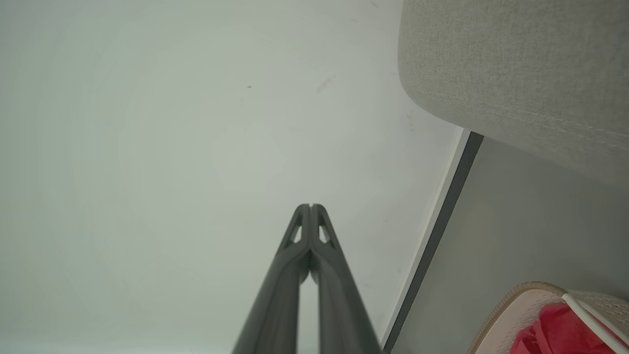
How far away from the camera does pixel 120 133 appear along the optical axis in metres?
0.553

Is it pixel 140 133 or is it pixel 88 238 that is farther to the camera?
pixel 88 238

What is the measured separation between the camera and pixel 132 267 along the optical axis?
29.12 inches

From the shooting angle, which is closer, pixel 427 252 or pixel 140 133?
pixel 140 133

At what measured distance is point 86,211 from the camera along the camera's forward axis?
2.096 ft

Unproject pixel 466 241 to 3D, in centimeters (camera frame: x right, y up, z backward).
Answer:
(43.4, -12.8, -65.9)

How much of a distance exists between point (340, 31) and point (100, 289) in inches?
41.46

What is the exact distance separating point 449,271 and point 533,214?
0.314m

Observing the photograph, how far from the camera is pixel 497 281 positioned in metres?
0.551

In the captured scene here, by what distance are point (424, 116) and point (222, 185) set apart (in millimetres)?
540

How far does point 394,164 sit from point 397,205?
131 millimetres

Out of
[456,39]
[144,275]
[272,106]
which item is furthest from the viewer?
[144,275]

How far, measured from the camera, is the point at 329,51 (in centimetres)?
50.4

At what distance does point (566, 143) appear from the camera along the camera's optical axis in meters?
0.161

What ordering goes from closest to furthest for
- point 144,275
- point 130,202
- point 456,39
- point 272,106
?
1. point 456,39
2. point 272,106
3. point 130,202
4. point 144,275

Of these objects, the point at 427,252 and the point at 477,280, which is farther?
the point at 427,252

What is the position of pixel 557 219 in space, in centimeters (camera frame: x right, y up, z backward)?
(46.5, -4.6, -42.7)

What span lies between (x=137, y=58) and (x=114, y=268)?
2.069 ft

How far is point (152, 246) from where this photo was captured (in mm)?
708

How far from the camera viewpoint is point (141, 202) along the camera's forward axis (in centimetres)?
63.9

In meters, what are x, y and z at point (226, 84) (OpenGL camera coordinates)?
(-0.189, 0.244, -0.521)

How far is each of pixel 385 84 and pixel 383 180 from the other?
240 mm

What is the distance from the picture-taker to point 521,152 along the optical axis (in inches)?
19.91
